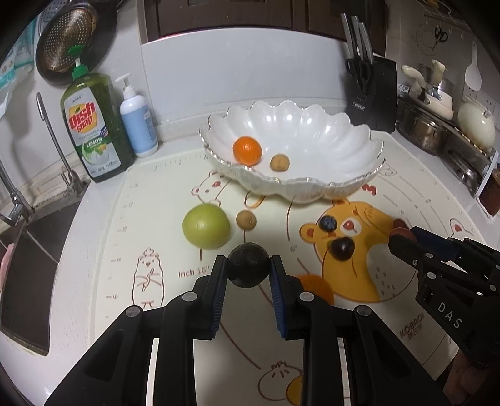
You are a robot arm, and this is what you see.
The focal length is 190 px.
Measured in real life, the longer item of the dark round fruit near x=248, y=269 and the green fruit near x=206, y=230 is the green fruit.
Carrying the knife block near x=372, y=94 to the dark round fruit near x=248, y=269 means a horizontal move to the left in the frame.
The side of the image the pump bottle must move toward to reach the dark plum is the right.
Judged by distance to the camera, the pump bottle versus the dark round fruit near x=248, y=269 is farther.
Considering only the image's vertical axis, the way the white scalloped bowl near x=328, y=184 lies from the dark round fruit near x=248, y=269 is up.
The dark plum is the target; the vertical direction the white scalloped bowl near x=328, y=184 needs to travel in the image is down.
